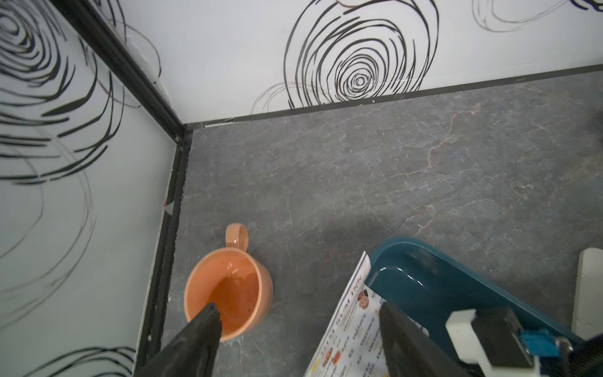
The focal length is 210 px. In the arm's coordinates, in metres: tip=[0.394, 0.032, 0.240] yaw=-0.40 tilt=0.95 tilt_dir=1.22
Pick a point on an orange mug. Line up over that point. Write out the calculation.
Orange mug: pixel (228, 293)
Spot straight below the gripper: (311, 309)
Offset right in the picture ~ -0.119 m
Offset up in the picture ~ 0.019 m
Picture right, in the arm's axes = (cos(yaw), sin(yaw)) = (cos(-0.40), sin(-0.40)) = (0.921, -0.389)
Picture up, in the arm's axes = (-sin(yaw), cos(yaw)) = (0.389, 0.921)
Move = offset right * picture right + offset up * picture up = -0.119 * (0.921, -0.389) + 0.019 * (0.389, 0.921) = (-0.102, 0.064) m
Target = tip + move = (0.394, 0.032) + (-0.102, 0.064) = (0.292, 0.096) m
Length of the move = sqrt((-0.102)**2 + 0.064**2) = 0.120 m
Lined up before moving (within 0.02 m)? 0.120 >= 0.02, so no
